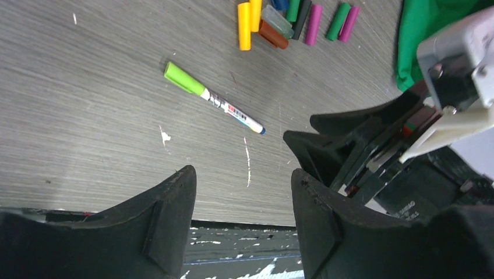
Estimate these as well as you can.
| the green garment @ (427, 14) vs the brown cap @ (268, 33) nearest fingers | brown cap |
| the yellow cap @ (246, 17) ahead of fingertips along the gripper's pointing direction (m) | 0.15 |
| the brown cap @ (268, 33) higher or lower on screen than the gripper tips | higher |
